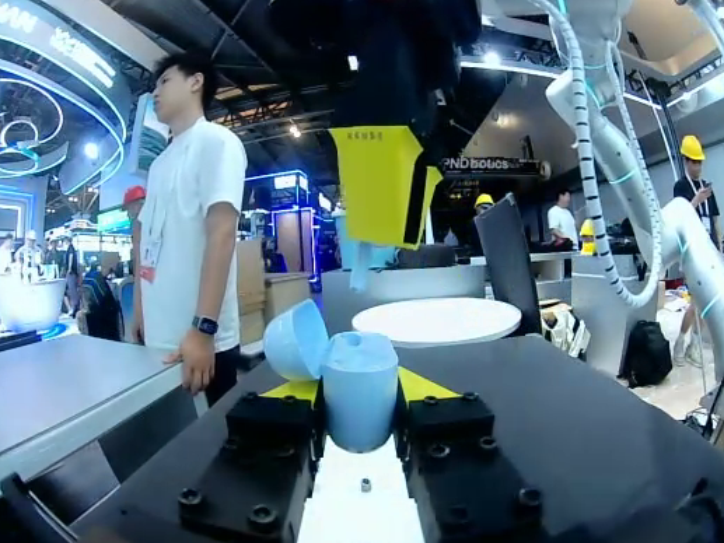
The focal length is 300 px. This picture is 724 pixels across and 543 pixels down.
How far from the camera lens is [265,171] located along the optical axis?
6.141m

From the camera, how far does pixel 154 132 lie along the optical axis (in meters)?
2.611

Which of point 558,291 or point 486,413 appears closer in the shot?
point 486,413

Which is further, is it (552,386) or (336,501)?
(552,386)

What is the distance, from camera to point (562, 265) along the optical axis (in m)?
2.348

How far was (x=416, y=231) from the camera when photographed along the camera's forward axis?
118 millimetres

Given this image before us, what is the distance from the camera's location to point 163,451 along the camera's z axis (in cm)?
26.0

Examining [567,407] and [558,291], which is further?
[558,291]

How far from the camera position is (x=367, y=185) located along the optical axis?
90 mm

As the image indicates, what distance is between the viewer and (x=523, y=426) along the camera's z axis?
308mm

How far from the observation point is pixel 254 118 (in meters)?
5.269

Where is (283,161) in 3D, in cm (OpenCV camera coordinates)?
(-175.0, -243.9, 609.2)

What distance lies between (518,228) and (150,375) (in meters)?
1.144

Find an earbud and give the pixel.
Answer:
(359,268)

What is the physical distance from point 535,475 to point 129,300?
3.302 meters

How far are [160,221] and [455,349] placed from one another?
818mm

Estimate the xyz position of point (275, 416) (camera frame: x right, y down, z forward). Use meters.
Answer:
(-0.025, 0.043, 0.076)

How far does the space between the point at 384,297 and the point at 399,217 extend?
1.423 metres
